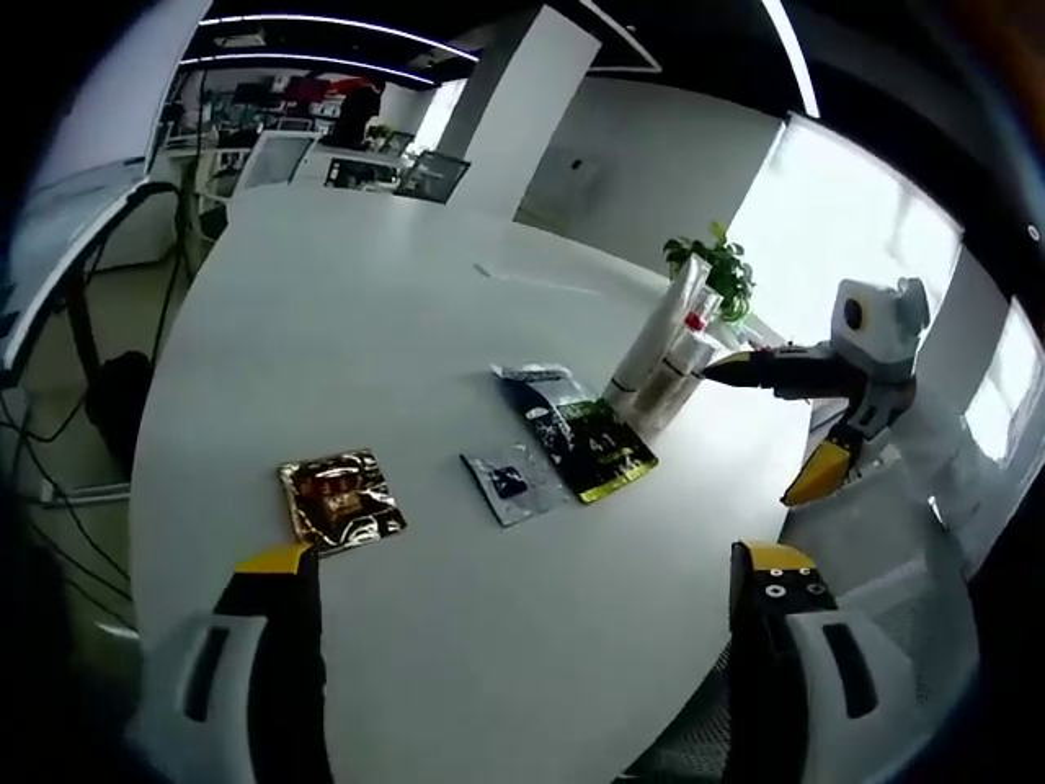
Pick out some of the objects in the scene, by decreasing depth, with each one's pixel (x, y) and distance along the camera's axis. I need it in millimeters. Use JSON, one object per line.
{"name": "black mesh chair", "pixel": [395, 144], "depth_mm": 2794}
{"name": "black mesh chair", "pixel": [433, 177], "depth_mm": 1879}
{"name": "green potted plant", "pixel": [732, 278], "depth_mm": 992}
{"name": "clear plastic bottle", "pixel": [707, 302], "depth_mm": 330}
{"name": "black yellow pouch", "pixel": [595, 453], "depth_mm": 295}
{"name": "small silver packet", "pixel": [516, 484], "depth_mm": 235}
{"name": "gold foil packet", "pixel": [345, 500], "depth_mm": 170}

